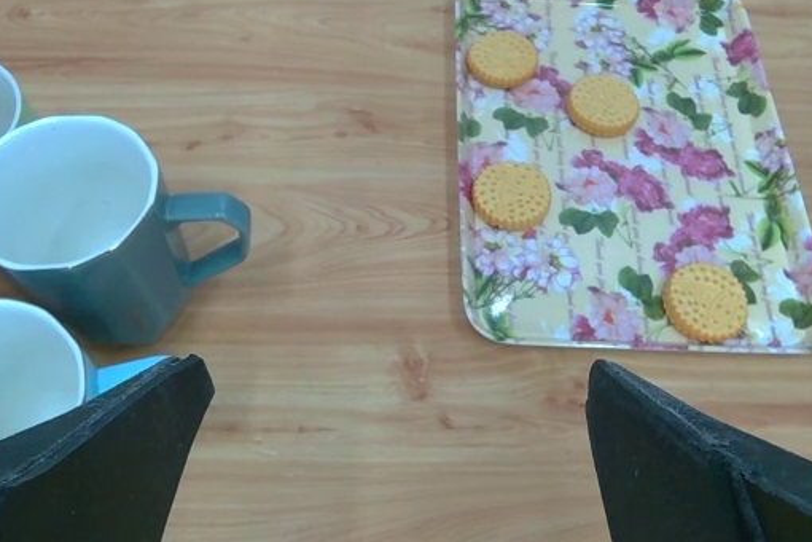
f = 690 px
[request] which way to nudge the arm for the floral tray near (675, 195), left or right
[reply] I'm going with right.
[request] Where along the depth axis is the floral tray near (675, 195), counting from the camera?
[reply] That's 435 millimeters.
